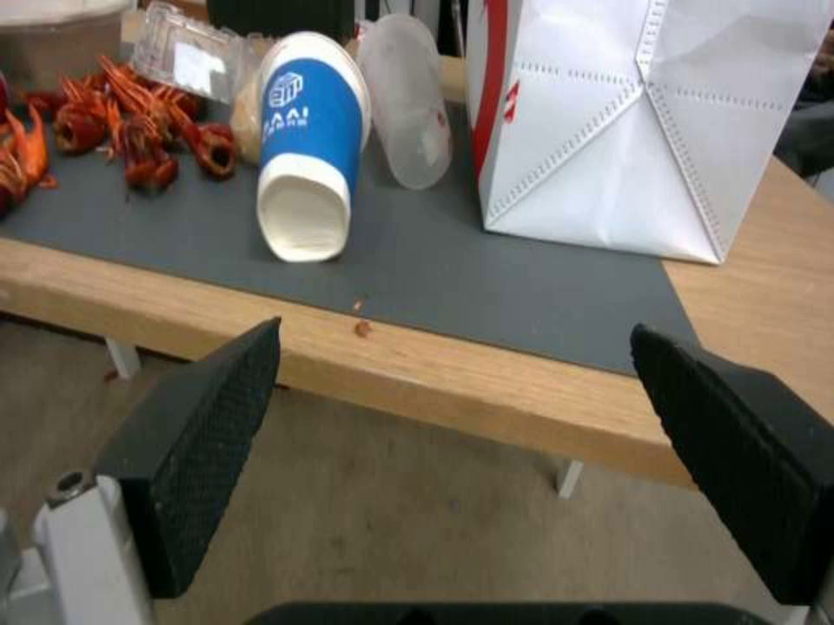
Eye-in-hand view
Question: How wide is the blue-and-white paper cup, so I know how far to open the claw? A rough figure will do.
Answer: approximately 75 mm

